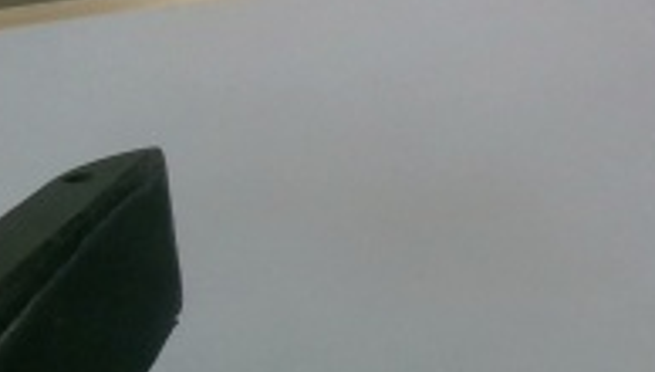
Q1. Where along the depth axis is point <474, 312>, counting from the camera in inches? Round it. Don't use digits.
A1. eight inches

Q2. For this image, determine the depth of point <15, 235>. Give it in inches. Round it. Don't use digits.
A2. three inches

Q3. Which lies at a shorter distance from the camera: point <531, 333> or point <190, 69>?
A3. point <531, 333>

